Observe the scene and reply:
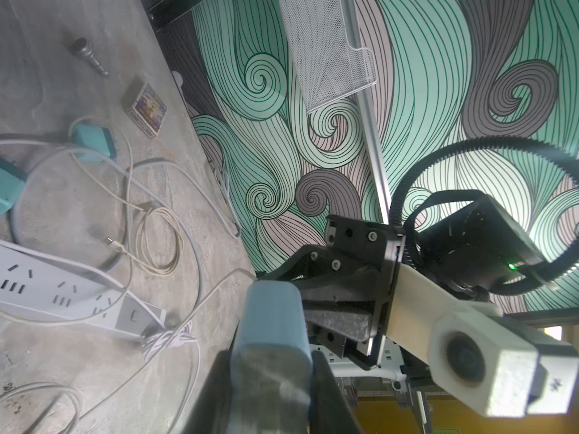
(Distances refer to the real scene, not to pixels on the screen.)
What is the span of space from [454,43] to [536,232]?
0.480 meters

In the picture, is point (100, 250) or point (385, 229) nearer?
point (385, 229)

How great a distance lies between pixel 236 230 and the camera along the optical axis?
689 mm

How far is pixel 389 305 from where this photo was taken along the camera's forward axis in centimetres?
17.6

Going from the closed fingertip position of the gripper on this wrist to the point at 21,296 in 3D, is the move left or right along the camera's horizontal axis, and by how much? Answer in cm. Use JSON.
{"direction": "left", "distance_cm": 23.8}

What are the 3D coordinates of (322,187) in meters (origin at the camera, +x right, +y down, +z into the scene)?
(0.090, -0.078, 0.704)

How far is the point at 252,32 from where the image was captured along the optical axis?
0.582 metres

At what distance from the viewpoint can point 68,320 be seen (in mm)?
231

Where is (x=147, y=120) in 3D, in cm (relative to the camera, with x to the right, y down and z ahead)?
(-25.9, -16.4, 42.2)

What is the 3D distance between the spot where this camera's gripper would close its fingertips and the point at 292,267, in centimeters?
8.9

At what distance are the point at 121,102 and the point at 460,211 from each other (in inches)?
19.65

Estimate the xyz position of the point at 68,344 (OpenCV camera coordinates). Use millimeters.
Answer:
(-248, 134, 247)

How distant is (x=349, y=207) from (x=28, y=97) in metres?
0.669

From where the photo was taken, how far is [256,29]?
1.899 ft

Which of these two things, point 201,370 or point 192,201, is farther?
point 192,201

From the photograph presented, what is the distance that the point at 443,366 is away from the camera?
0.135 metres

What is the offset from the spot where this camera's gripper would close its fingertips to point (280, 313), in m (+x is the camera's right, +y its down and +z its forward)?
(0.005, -0.016, 0.004)

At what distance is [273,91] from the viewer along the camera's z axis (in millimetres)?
624

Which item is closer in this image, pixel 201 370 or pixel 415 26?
pixel 201 370

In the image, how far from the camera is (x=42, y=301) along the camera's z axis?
0.697ft

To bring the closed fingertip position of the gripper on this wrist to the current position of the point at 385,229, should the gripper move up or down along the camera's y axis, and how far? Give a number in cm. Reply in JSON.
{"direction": "up", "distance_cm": 4.3}

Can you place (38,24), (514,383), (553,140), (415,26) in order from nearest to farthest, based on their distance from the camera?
(514,383) < (38,24) < (415,26) < (553,140)

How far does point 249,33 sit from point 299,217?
18.11 inches

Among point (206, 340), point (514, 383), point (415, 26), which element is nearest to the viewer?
point (514, 383)

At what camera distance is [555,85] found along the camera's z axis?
563mm

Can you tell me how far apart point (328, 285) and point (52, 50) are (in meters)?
0.452

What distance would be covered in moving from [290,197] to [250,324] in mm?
640
